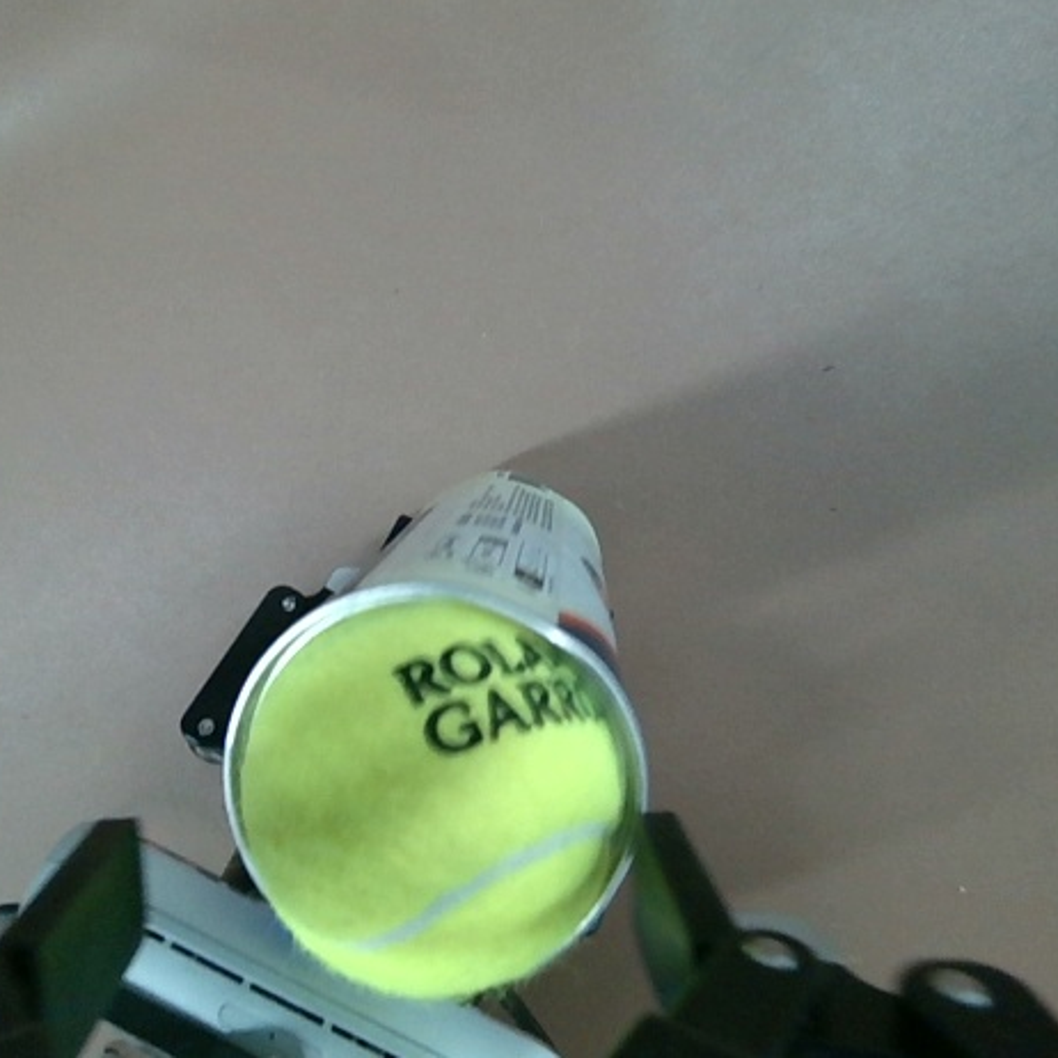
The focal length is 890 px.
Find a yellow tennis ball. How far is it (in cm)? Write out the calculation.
Pixel: (429, 782)
Opposite edges: (375, 607), (487, 987)
Apparent size = √((487 - 375)² + (987 - 607)²) = 396 px
Physical size ≈ 6.1 cm
Distance = focal length × physical size / apparent size = 890 × 6.1 / 396 = 13.7 cm
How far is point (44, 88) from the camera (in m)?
0.36
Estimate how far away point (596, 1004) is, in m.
0.38
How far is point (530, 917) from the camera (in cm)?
13.5
